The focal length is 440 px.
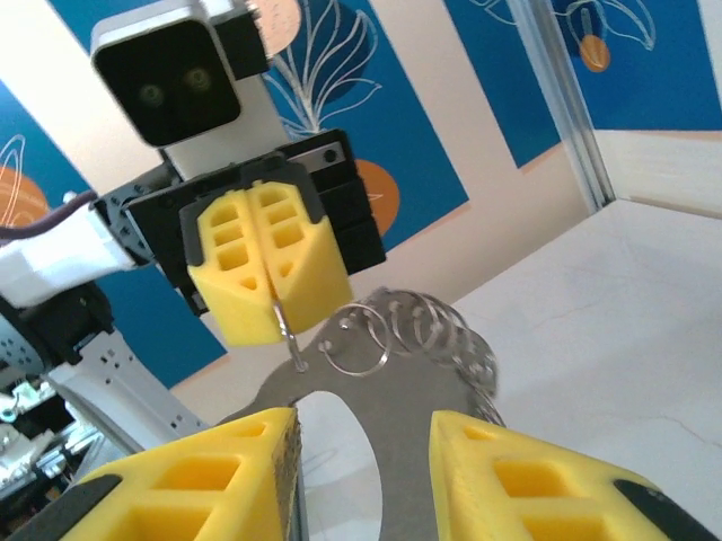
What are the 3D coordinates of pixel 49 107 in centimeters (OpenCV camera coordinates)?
(-46.7, -24.6, 66.2)

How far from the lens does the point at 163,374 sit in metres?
0.82

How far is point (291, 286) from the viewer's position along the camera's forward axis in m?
0.14

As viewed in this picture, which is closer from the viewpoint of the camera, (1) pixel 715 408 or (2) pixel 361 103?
(1) pixel 715 408

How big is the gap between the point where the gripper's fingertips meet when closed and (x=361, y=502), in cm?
51.8

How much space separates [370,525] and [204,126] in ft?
1.62

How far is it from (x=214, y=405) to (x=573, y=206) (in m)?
0.81

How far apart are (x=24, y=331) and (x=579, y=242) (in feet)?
2.58

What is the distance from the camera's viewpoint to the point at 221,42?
160 mm

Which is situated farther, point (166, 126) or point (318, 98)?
point (318, 98)

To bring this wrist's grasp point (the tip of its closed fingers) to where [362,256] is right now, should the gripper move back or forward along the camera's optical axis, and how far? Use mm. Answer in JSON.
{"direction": "forward", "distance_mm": 123}

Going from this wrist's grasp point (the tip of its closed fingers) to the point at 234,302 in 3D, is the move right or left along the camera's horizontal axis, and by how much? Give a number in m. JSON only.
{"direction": "left", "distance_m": 0.041}

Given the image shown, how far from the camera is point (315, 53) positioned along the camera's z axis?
0.71 metres

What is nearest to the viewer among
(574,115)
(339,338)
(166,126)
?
(339,338)

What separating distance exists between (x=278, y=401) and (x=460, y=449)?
0.08 m

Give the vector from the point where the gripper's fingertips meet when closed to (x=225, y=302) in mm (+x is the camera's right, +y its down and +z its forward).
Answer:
(-44, -23, 49)

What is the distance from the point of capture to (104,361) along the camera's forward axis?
46.1cm

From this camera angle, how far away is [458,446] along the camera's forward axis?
0.241 feet

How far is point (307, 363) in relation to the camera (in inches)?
5.44

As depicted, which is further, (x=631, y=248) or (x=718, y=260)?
(x=631, y=248)

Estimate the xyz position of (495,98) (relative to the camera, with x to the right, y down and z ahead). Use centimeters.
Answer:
(24.3, -30.5, 78.3)

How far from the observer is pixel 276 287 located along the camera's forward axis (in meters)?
0.14

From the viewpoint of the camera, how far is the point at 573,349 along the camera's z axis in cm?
57.0

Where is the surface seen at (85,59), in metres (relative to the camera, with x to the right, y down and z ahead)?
(-0.406, -0.314, 0.652)

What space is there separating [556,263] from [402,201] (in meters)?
0.29

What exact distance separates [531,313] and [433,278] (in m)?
0.23

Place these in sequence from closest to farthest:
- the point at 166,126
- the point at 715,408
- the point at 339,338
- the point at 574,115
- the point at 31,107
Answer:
the point at 339,338 < the point at 166,126 < the point at 715,408 < the point at 31,107 < the point at 574,115
